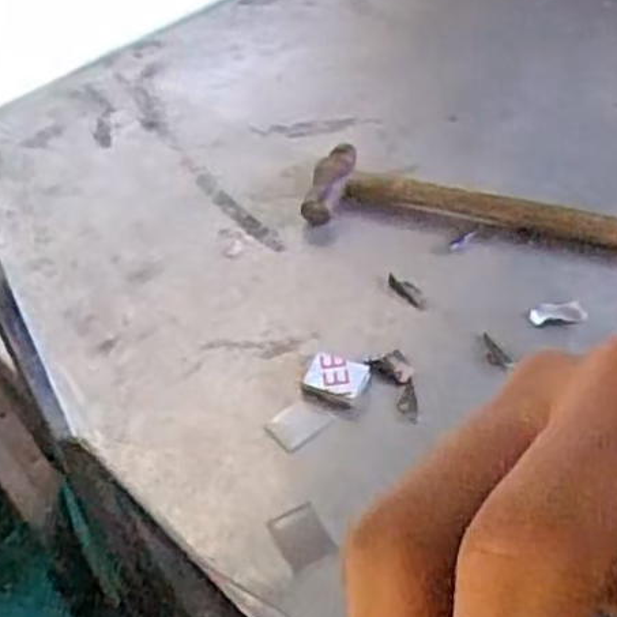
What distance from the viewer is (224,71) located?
78.5 centimetres

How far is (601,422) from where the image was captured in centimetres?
14.8

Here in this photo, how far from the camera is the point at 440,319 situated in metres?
0.60

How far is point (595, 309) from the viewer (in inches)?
23.46

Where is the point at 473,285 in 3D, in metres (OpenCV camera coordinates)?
(0.115, -0.016, 0.615)

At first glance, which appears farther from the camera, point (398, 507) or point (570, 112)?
point (570, 112)

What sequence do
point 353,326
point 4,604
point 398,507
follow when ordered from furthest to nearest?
point 4,604
point 353,326
point 398,507

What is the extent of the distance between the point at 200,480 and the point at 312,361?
3.88 inches

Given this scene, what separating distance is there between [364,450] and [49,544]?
27.2 centimetres

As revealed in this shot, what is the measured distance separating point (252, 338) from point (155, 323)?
0.212 feet

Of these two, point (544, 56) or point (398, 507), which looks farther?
point (544, 56)

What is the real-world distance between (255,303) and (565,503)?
0.48 meters

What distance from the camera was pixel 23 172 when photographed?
70.5cm

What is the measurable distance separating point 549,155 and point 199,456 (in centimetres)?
37.9

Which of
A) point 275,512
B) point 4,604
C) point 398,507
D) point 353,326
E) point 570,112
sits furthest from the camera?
point 570,112

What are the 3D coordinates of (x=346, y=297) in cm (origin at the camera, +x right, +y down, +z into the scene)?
(2.6, -0.8, 61.4)

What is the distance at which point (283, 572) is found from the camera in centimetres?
48.4

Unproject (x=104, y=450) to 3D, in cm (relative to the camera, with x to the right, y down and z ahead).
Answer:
(-11.8, 8.2, 54.2)

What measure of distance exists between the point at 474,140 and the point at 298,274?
0.686ft

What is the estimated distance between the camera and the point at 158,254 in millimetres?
645

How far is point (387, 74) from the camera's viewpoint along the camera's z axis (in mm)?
786

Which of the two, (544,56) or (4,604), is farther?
(544,56)

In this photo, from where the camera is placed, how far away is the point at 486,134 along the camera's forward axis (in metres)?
0.73
